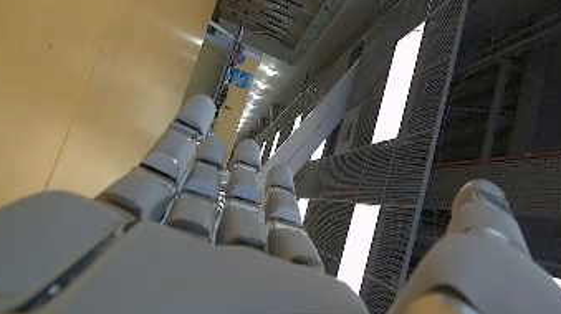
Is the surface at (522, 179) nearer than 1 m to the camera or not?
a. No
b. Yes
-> a
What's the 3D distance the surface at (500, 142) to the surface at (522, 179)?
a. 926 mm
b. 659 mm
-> a
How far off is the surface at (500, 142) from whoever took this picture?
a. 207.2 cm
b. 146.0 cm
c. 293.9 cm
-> c
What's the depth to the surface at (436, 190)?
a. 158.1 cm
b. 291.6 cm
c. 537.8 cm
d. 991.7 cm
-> b
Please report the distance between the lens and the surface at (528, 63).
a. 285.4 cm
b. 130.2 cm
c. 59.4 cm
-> a
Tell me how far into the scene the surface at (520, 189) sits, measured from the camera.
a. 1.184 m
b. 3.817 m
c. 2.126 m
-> c
